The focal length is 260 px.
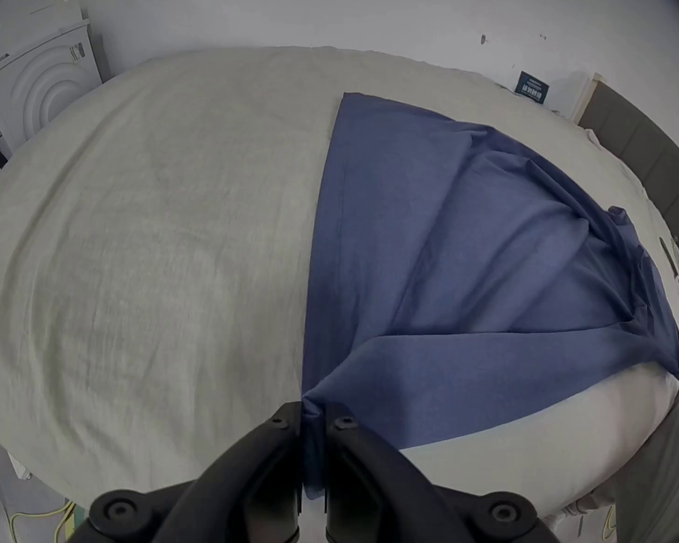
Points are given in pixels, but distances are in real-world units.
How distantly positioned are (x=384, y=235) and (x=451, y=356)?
9.3cm

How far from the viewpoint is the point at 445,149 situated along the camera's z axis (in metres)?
0.259

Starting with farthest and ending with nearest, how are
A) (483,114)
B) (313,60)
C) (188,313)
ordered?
(313,60) > (483,114) > (188,313)

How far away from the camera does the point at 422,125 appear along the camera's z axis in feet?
0.943

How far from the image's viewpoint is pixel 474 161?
0.265m

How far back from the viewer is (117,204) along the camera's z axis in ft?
0.608

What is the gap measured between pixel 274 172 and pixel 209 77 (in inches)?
16.22

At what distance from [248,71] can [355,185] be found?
0.443 metres

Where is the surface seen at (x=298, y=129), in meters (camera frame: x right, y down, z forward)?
(-0.043, -0.163, 0.272)

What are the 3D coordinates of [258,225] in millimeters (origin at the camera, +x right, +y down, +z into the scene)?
(-59, -34, 186)

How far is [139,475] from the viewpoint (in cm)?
8.4

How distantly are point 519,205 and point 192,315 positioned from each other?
308 mm

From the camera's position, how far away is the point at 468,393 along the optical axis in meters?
0.127

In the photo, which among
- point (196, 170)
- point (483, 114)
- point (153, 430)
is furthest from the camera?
point (483, 114)

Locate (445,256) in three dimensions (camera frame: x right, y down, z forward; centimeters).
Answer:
(7.6, -1.1, 18.2)

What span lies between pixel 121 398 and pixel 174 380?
1.55 inches

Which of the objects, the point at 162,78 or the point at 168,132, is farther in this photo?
the point at 162,78

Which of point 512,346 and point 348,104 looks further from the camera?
point 348,104

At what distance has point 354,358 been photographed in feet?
0.421

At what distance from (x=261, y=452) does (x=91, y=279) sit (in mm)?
190

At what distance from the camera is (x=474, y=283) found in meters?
0.172

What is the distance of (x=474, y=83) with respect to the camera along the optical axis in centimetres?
65.3
